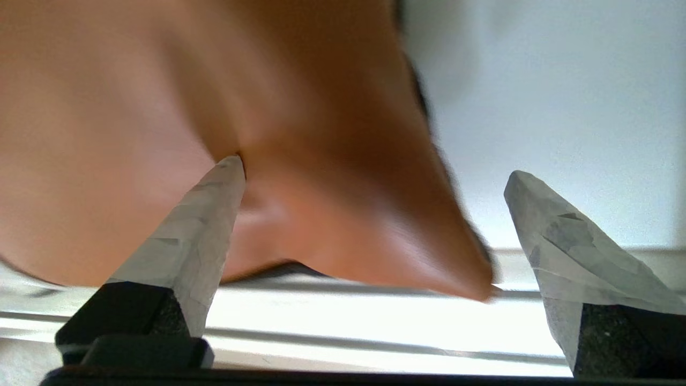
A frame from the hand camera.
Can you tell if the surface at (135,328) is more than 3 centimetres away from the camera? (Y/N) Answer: Y
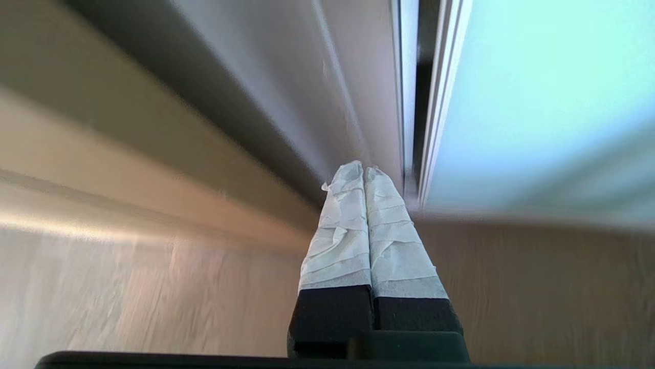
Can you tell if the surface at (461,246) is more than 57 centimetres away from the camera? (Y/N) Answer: Y
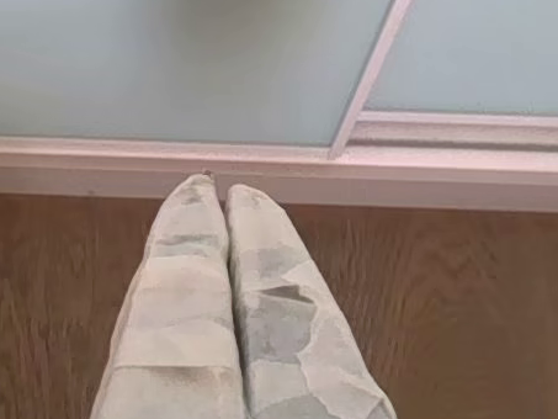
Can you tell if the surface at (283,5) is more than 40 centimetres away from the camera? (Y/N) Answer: Y
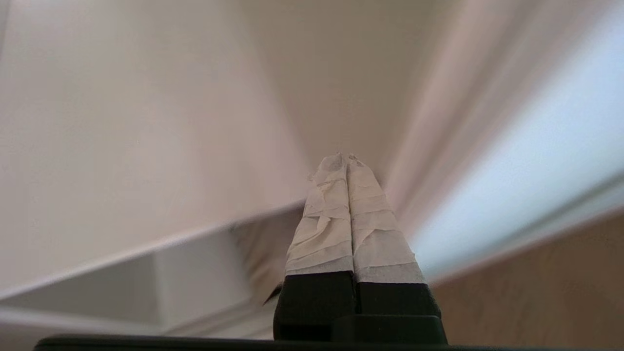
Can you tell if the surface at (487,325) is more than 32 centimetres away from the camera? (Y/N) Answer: Y
